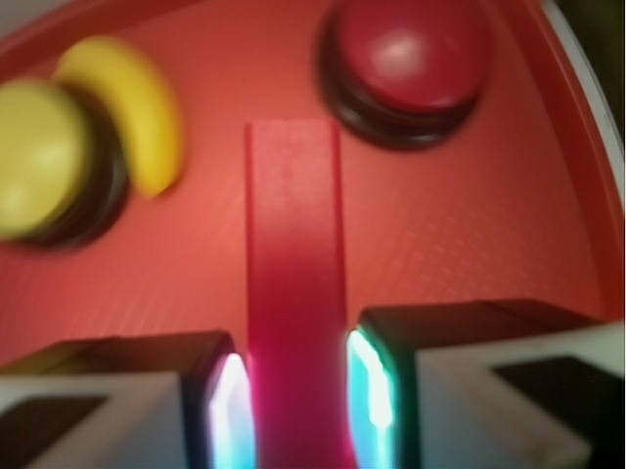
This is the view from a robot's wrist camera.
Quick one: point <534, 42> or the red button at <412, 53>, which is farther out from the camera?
point <534, 42>
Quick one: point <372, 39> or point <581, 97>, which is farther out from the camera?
point <581, 97>
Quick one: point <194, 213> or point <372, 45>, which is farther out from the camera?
point <194, 213>
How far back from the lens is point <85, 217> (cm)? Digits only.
14.6
